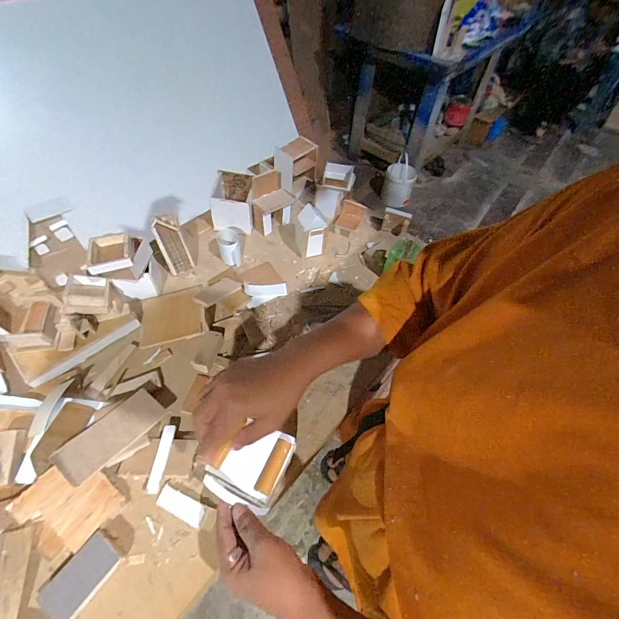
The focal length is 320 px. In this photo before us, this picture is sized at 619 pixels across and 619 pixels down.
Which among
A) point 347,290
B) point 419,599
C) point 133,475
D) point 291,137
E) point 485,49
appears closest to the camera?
point 419,599

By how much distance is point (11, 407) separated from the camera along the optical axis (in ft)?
1.470

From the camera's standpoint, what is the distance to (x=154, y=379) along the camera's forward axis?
0.492 metres

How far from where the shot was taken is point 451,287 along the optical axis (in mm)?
344

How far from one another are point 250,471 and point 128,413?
7.44 inches

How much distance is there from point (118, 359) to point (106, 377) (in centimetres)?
3.3

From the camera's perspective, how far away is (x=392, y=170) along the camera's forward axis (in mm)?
1942

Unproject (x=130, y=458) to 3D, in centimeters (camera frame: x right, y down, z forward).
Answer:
(-23.3, 19.4, 42.1)

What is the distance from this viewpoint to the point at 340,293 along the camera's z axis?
24.37 inches

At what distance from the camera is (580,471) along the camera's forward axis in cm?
17.6

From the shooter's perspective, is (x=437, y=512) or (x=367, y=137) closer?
(x=437, y=512)

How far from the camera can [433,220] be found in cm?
191.3

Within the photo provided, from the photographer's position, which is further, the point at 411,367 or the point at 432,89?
the point at 432,89

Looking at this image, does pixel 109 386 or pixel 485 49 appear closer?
pixel 109 386

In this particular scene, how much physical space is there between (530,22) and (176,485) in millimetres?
2764

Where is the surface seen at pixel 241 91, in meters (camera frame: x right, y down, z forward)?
(-0.210, -0.677, 1.006)

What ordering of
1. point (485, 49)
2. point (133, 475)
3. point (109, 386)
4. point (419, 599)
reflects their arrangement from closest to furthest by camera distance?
point (419, 599) < point (133, 475) < point (109, 386) < point (485, 49)

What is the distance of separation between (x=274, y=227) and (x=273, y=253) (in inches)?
2.87

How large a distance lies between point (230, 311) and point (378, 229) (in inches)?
15.06

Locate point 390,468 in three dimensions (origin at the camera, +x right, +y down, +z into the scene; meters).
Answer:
(0.079, 0.155, 0.317)

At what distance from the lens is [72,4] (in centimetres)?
88.3

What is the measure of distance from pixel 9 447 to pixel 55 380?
0.345ft

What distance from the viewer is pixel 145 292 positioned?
574mm
